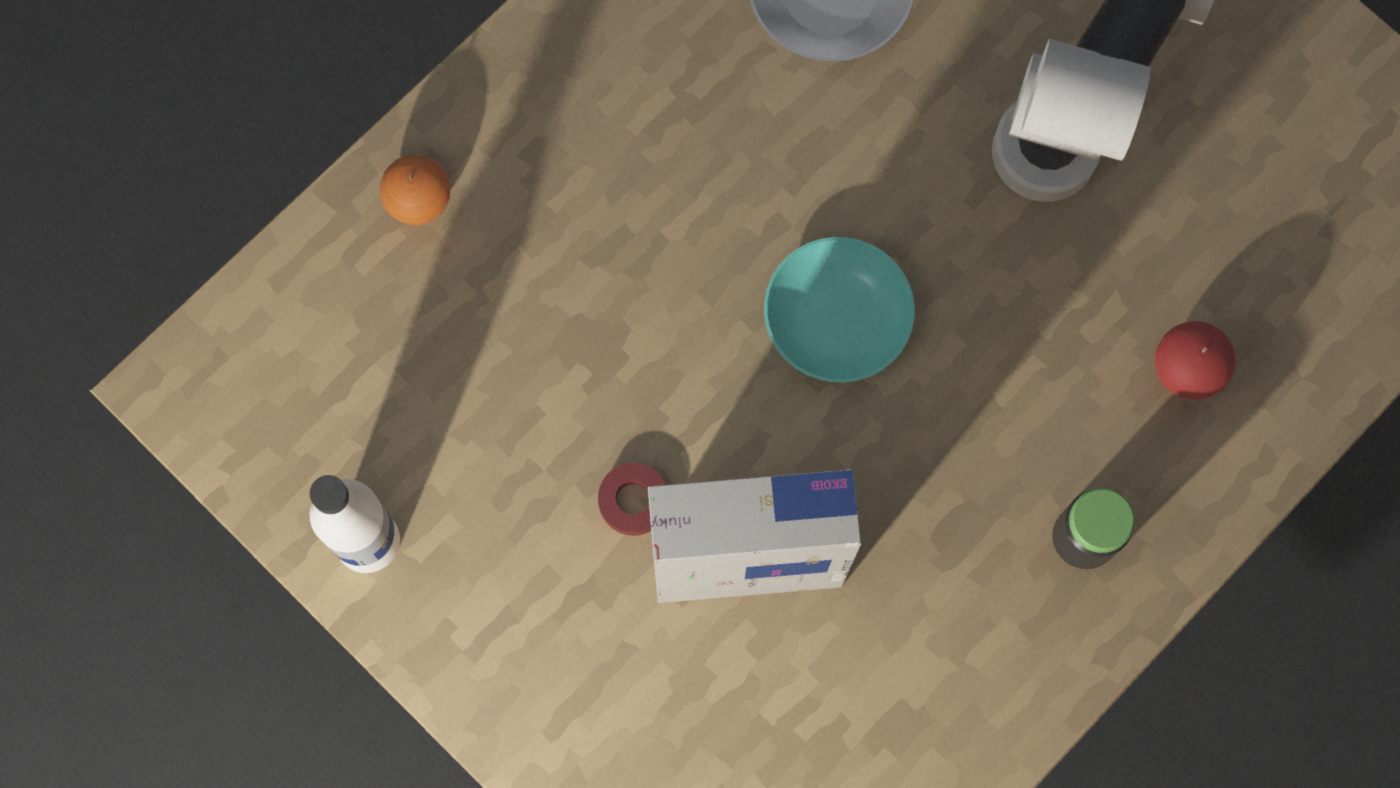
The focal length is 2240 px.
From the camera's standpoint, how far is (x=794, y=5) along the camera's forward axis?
2.169m

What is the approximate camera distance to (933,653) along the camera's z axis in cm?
202.8

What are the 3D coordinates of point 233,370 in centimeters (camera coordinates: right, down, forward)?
(-43.4, -2.2, 208.6)

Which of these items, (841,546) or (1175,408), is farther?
(1175,408)

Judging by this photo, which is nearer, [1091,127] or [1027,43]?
[1091,127]

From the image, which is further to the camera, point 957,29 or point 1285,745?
point 1285,745

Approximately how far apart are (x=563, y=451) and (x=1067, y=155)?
539 mm

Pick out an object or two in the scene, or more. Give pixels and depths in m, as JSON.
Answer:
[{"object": "box", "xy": [753, 535], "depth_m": 1.807}, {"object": "bowl", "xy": [839, 309], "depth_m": 2.098}]

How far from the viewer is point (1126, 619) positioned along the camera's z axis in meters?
2.037

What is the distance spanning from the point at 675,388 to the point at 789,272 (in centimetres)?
15.2

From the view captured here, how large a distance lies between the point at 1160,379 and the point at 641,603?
51.9 cm

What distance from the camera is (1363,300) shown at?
210.8 centimetres

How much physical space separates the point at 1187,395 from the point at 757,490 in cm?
46.6

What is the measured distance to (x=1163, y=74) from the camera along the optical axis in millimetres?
2159

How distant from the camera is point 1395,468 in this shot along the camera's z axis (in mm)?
2756

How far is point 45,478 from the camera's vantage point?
2743mm

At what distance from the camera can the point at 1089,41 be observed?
5.858 feet

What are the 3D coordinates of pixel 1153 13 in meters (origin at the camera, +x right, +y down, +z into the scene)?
(0.365, -0.306, 1.803)
